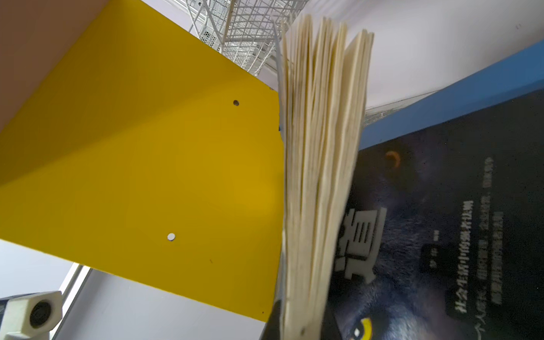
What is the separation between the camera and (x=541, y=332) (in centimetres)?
7.8

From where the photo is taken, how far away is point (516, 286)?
0.089 m

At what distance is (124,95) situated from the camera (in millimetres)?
225

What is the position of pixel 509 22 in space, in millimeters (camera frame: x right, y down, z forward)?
(276, -161, 269)

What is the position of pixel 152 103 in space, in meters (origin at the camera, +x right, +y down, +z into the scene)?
(-0.101, -0.054, 0.232)

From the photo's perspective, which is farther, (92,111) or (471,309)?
(92,111)

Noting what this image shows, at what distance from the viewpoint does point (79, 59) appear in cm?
21.8

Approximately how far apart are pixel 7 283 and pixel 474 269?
2.332 feet

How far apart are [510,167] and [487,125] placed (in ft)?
0.090

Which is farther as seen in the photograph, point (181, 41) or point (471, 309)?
point (181, 41)

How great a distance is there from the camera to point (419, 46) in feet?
1.208

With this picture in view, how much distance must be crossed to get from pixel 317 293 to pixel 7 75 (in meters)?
0.219

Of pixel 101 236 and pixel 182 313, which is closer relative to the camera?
pixel 101 236

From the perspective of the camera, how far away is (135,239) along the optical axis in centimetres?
21.2

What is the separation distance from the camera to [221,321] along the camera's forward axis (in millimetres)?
607

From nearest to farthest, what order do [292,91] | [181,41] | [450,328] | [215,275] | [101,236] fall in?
[292,91] < [450,328] < [101,236] < [215,275] < [181,41]

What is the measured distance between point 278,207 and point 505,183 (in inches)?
7.29

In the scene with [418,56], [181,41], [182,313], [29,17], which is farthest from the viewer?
[182,313]

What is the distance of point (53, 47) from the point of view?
0.650 feet

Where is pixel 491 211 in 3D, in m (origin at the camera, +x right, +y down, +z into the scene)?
(0.100, 0.018, 0.106)

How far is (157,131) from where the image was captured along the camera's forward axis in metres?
0.231

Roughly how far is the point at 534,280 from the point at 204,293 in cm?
21.3

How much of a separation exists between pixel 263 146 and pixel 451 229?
18.1 cm
